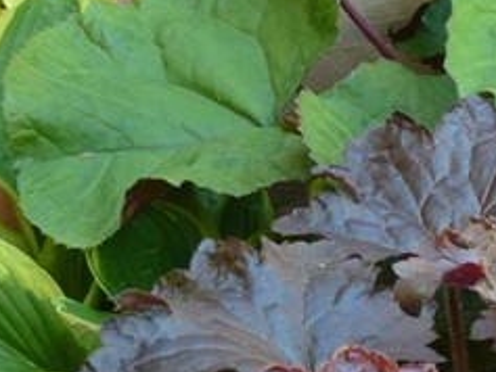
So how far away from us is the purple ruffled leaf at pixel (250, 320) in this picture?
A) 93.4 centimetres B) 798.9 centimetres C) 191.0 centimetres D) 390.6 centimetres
A
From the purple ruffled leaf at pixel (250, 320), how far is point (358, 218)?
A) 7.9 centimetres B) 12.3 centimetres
A
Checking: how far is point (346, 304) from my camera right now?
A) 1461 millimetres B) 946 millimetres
B
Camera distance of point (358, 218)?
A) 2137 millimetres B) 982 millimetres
B
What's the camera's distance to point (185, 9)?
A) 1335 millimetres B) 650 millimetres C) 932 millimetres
A
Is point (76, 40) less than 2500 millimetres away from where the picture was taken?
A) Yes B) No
A
